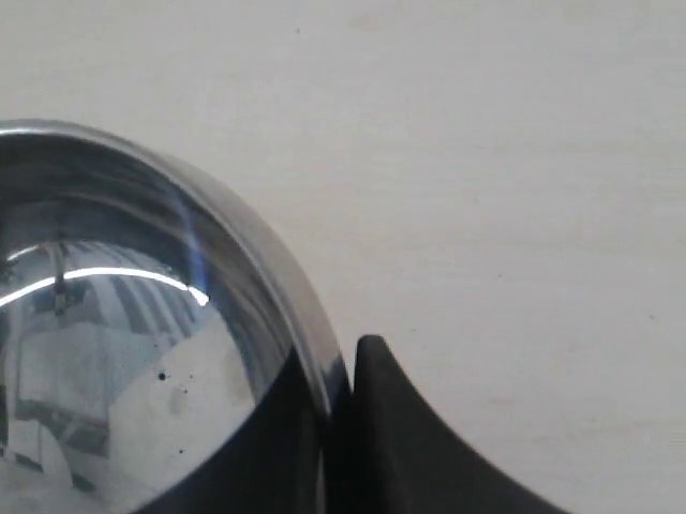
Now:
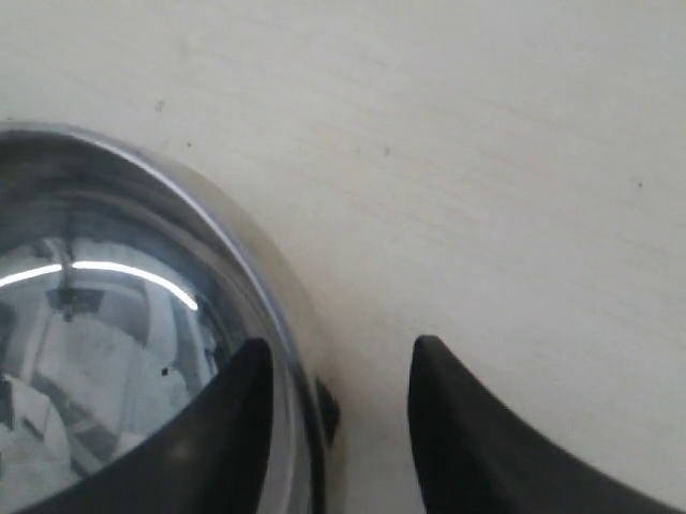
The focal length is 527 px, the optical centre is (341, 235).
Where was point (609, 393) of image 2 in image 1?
out of view
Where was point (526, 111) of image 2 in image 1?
out of view
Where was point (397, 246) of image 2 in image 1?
out of view
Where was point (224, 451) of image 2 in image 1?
on the gripper
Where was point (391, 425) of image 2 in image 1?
out of view
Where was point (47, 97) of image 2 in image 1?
out of view
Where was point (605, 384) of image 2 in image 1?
out of view
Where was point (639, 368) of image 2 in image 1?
out of view
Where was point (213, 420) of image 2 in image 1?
on the gripper
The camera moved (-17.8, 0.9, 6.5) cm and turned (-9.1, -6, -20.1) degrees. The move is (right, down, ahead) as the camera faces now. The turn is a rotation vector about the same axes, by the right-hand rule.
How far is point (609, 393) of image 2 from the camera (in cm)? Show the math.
In image 1: out of view, so can't triangulate
Depth by eye: about 13.7 cm
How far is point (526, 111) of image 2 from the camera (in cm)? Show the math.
In image 1: out of view, so can't triangulate
Depth by eye: about 14.4 cm
